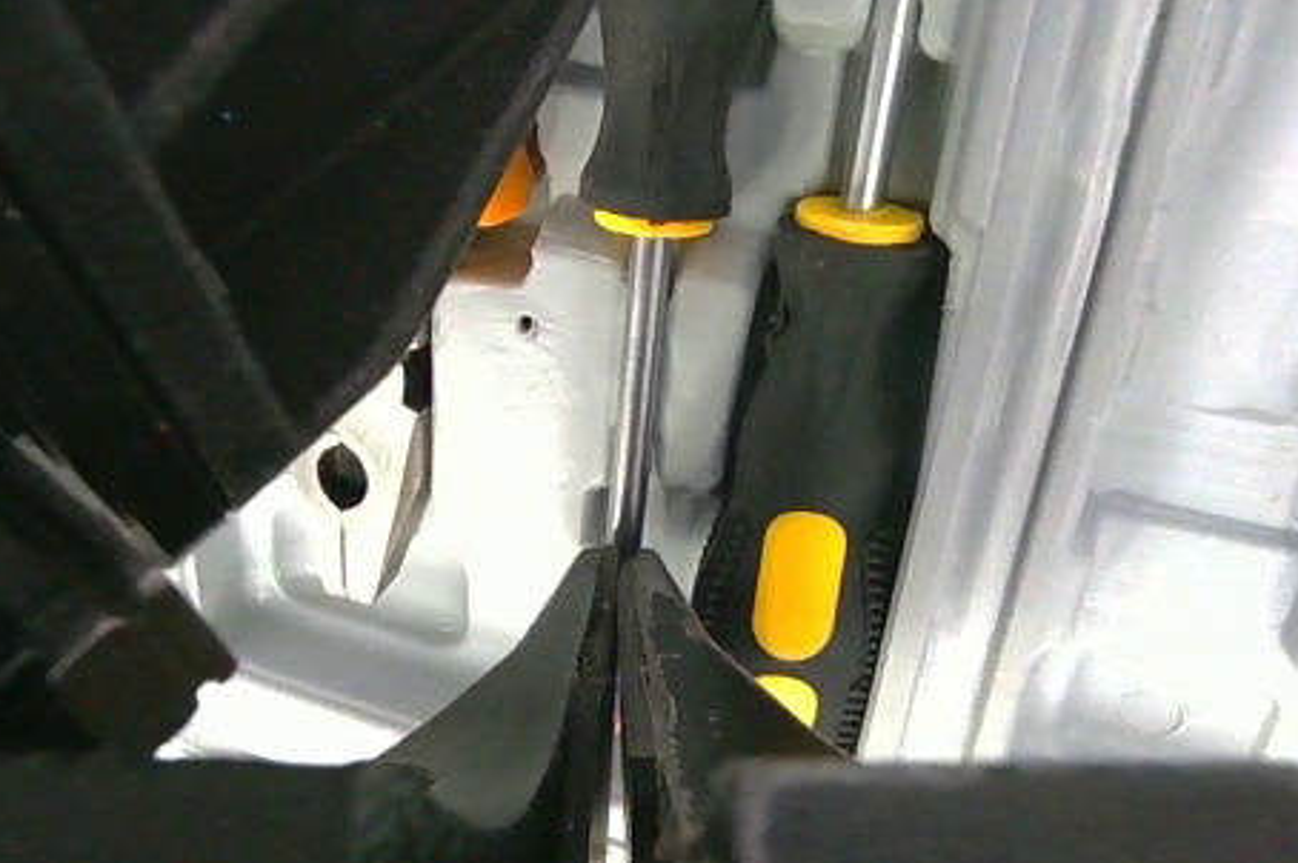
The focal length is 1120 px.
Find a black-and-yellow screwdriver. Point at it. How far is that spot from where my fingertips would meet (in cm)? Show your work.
Where the fingertips would meet: at (622, 579), depth ≈ 14.9 cm
Black-and-yellow screwdriver: at (799, 567), depth ≈ 12.8 cm
Forward = object depth - fingertip depth = 12.8 - 14.9 = -2.1 cm
Right of the fingertips ≈ 2.0 cm
Down from the fingertips ≈ -0.4 cm
Total distance = √(forward² + right² + down²) = √((-2.1)² + 2.0² + (-0.4)²) = 2.9 cm
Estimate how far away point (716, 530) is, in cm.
13.5
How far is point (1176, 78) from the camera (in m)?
0.111
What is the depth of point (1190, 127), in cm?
11.6
